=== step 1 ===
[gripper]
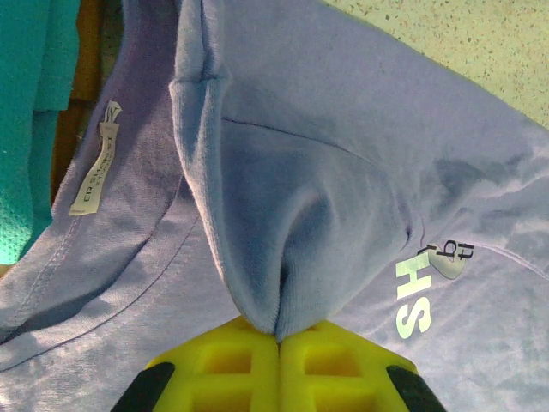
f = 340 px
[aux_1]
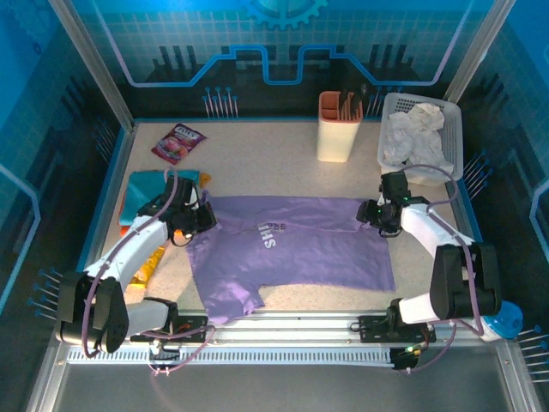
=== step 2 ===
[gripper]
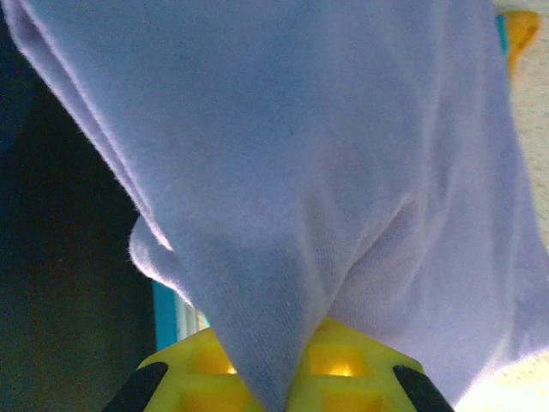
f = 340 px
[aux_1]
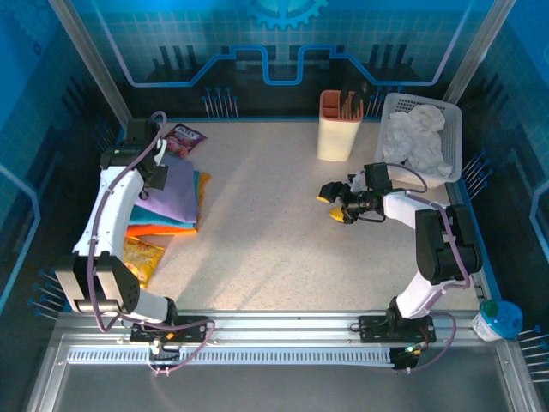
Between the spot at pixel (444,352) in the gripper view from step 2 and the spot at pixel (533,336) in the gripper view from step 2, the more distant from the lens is the spot at pixel (533,336) in the gripper view from step 2.
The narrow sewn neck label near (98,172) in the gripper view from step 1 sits five inches from the camera.
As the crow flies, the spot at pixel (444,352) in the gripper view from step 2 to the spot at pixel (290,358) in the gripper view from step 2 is five inches.
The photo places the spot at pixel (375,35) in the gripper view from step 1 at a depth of eight inches.
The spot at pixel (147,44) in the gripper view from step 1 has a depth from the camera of six inches.
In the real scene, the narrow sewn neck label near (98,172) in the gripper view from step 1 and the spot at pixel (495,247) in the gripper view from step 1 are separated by eleven inches, point to point.
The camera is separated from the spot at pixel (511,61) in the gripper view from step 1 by ten inches.
